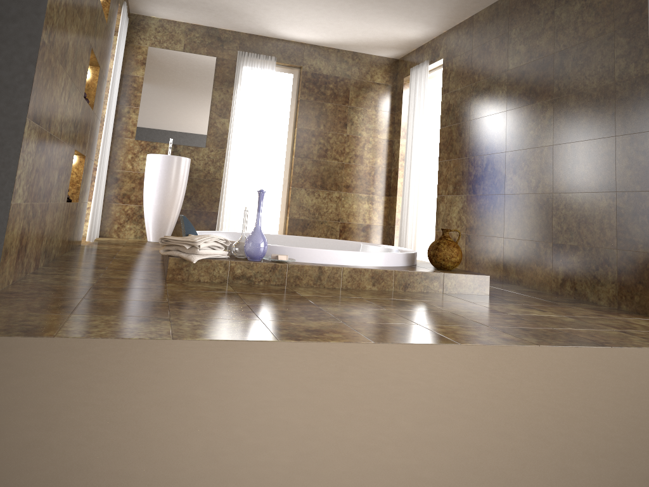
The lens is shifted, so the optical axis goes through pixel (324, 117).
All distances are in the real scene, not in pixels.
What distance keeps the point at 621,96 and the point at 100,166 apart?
4.21 meters

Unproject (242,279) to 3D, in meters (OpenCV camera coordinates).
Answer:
(-0.46, 0.91, 3.07)

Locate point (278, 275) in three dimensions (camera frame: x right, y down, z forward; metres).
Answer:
(-0.26, 0.90, 3.13)

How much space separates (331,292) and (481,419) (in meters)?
1.86

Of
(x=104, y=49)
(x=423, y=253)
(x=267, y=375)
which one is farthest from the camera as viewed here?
(x=423, y=253)

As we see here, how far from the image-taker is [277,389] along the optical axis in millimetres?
1298

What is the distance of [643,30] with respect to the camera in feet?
11.3

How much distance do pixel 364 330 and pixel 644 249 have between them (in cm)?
209

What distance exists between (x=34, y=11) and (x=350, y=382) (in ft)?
6.57

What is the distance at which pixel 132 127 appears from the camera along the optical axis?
6.07 metres

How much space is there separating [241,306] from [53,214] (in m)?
1.52

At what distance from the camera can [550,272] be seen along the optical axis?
155 inches

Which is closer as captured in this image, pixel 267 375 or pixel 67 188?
pixel 267 375

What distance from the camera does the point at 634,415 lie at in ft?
4.36

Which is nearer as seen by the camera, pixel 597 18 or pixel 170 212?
pixel 597 18

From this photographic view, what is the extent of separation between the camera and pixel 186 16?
244 inches

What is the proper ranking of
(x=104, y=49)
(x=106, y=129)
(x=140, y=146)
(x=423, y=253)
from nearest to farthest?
(x=104, y=49) < (x=106, y=129) < (x=140, y=146) < (x=423, y=253)

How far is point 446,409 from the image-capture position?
4.10 ft

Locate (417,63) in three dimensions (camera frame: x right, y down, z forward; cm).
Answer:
(112, -65, 658)

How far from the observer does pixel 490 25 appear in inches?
202

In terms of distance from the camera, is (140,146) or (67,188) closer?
(67,188)

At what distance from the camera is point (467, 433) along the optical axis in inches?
44.0

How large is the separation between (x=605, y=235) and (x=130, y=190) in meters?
4.62
